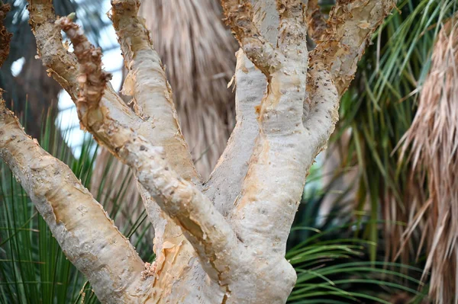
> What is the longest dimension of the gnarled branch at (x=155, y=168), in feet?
1.8 feet
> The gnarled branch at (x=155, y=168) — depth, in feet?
4.6 feet
